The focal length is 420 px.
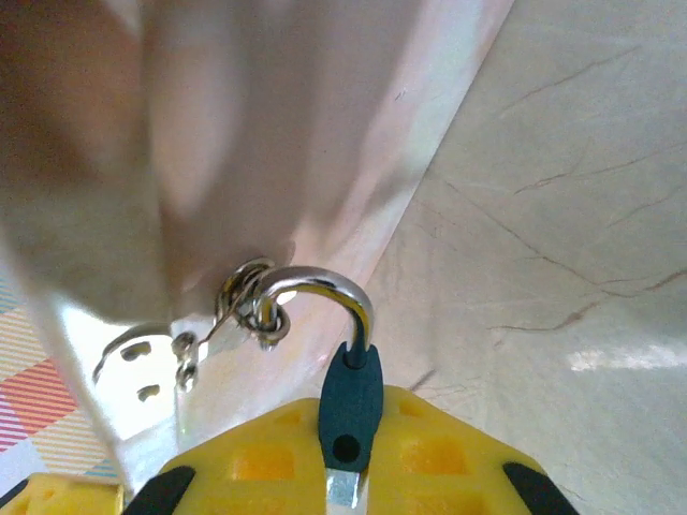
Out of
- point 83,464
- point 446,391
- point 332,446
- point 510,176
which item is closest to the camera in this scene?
point 332,446

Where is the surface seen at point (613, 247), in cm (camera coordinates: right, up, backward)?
(5.3, 0.2, -8.1)

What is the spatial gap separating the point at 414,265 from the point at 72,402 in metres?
0.691

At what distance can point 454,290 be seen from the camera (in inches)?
4.54

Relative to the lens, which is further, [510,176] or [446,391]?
[446,391]

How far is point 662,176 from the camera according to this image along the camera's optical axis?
0.232 ft

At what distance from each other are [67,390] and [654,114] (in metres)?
0.755

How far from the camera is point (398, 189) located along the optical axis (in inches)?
4.38

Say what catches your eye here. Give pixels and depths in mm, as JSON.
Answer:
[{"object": "padlock", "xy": [353, 398], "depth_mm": 80}, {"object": "worktop", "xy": [558, 215], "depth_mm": 86}]

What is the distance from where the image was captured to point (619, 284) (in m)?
0.083

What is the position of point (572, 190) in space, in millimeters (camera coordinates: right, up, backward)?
(46, 13, -82)

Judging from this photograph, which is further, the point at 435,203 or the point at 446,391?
the point at 446,391

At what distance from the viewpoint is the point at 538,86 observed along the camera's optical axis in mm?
79

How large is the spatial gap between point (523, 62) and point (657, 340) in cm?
6.0

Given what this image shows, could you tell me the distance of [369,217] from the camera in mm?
117

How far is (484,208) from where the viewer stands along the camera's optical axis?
0.098 metres

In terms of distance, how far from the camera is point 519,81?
0.266 ft
